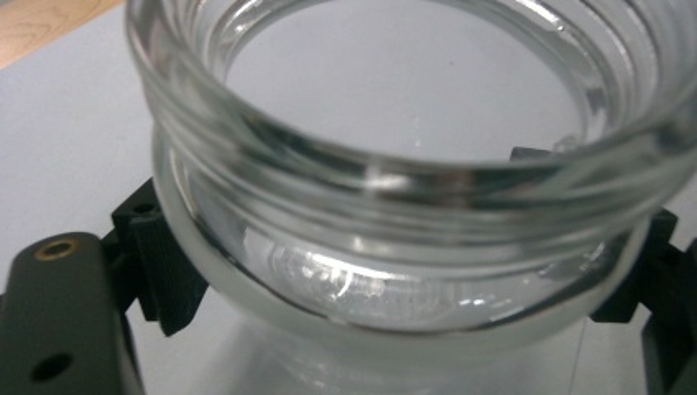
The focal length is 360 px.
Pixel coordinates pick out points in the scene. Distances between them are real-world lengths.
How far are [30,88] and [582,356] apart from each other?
0.276 metres

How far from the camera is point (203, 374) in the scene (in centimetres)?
11.6

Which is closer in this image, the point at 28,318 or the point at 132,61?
the point at 28,318

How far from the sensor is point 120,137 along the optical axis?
0.547ft

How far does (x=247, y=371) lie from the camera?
11.7 centimetres

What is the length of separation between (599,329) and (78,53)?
0.924 ft

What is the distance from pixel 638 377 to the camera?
12.0cm

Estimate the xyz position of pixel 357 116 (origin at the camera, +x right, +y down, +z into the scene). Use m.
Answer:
(0.004, -0.041, 0.177)

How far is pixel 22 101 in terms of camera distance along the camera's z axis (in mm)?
177

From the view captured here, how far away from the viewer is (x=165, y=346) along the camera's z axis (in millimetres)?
120

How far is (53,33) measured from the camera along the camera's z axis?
0.232 m

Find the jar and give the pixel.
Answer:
(411, 198)

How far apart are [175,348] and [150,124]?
0.350 feet

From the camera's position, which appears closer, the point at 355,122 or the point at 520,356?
the point at 520,356

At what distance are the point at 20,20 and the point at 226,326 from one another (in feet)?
0.863

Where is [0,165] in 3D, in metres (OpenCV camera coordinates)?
(-0.154, -0.014, 0.157)

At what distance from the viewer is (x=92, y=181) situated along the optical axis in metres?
0.153

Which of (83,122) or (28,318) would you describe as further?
(83,122)
